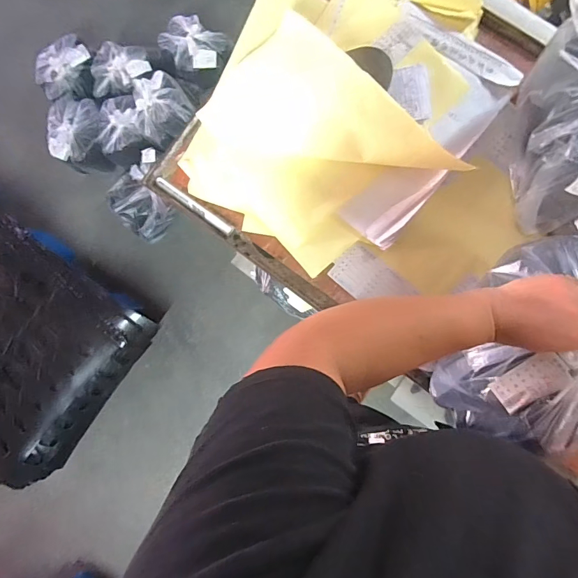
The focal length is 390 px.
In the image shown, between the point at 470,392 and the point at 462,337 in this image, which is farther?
the point at 470,392

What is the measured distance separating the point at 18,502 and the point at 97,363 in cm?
58.5

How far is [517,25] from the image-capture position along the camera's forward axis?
56.8 cm

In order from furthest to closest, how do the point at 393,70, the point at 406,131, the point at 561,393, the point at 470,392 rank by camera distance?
the point at 393,70 > the point at 406,131 > the point at 470,392 > the point at 561,393

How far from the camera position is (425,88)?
0.566 metres

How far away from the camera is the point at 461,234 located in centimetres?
61.3

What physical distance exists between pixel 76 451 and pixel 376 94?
136.4cm

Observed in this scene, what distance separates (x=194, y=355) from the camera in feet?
4.241

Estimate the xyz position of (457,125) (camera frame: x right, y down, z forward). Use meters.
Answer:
(0.247, -0.238, 0.573)

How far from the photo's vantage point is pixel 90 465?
130.3 centimetres

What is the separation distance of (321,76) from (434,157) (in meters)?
0.183

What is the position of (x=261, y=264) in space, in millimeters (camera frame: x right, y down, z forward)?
(-44, -39, 620)

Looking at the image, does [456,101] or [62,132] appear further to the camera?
[62,132]

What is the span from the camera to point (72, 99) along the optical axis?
1207mm

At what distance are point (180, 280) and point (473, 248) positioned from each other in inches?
37.55

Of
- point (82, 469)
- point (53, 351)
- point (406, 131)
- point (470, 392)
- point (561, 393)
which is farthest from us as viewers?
point (82, 469)

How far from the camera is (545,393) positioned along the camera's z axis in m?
0.382

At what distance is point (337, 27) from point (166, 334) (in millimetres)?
1012

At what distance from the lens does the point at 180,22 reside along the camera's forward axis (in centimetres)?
115.2

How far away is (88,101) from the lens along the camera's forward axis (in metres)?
1.188

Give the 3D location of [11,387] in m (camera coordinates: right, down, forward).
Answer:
(-0.804, 0.285, 1.133)

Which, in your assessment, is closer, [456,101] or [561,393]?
[561,393]

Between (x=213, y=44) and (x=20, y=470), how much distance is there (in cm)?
140.5
